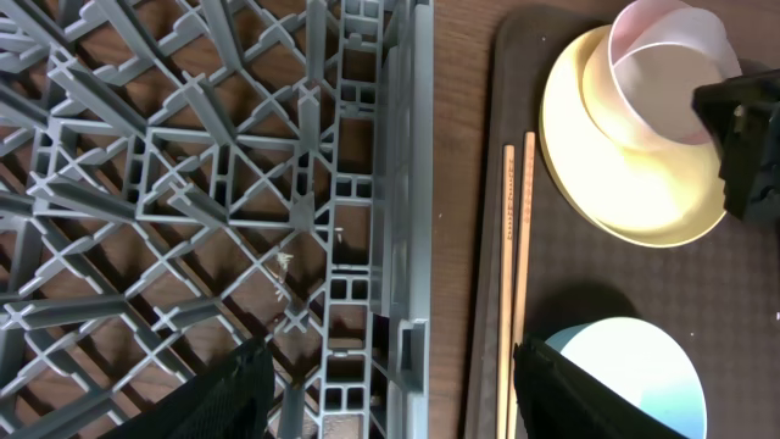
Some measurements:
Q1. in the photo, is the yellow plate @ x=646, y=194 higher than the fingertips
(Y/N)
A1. Y

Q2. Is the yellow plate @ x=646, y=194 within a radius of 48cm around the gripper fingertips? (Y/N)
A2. Y

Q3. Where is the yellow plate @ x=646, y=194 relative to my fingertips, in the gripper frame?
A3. right: 20.9cm, down: 5.1cm, forward: 23.1cm

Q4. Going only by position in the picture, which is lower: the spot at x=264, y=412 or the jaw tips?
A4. the spot at x=264, y=412

